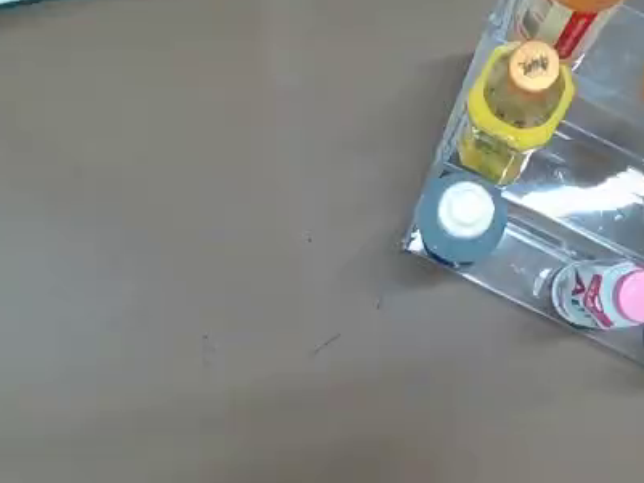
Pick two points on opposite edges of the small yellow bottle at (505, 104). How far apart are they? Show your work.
True span ≈ 5.7 cm
Opposite edges: (474, 87), (552, 131)
Span in pixels = √((552 - 474)² + (131 - 87)²) = 90 px
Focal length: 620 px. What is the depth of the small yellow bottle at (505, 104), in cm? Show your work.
Distance = focal length × true span / span in pixels = 620 × 5.7 / 90 = 39.3 cm
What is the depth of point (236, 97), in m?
0.661
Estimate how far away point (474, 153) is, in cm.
50.6
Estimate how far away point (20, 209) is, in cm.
67.4
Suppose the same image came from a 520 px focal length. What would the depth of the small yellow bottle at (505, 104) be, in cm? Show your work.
Distance = focal length × true span / span in pixels = 520 × 5.7 / 90 = 32.9 cm
